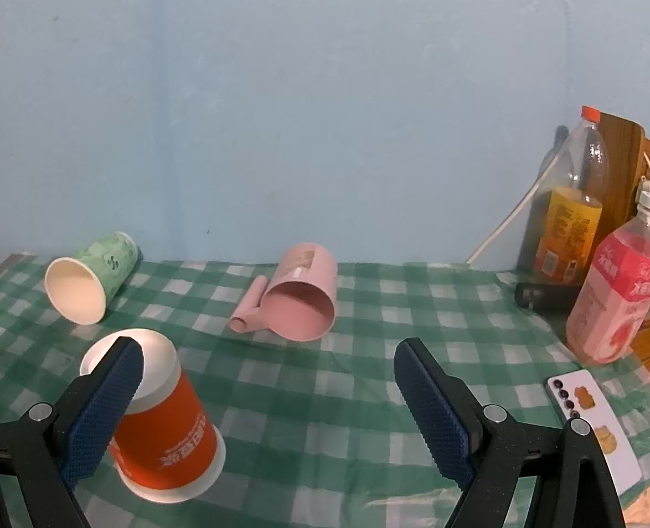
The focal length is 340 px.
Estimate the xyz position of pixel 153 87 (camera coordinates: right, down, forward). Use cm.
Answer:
(-20.9, -22.4, 34.8)

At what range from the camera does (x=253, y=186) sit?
16.69 inches

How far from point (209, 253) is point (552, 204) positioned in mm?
504

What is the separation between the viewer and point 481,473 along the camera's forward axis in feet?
0.182

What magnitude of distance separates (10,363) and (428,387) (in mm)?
406

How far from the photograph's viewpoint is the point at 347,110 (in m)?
0.381

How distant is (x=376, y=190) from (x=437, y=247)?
126 mm

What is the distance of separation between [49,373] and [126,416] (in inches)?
8.18

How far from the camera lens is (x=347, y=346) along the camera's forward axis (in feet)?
1.138

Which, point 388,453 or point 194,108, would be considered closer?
point 388,453

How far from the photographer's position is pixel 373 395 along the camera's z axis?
0.954 ft

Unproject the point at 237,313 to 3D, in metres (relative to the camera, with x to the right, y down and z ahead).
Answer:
(-0.091, 0.052, 0.347)

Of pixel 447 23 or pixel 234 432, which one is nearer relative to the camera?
pixel 234 432

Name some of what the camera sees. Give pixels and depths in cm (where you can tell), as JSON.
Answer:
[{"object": "green paper cup", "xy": [90, 279]}, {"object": "orange paper cup", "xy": [165, 431], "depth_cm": 16.0}, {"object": "green-checked tablecloth", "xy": [339, 423], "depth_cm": 26.2}]

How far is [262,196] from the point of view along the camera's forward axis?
1.414 feet

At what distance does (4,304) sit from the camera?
323 mm

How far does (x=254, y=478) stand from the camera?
21.0 cm

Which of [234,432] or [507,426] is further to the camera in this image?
[234,432]
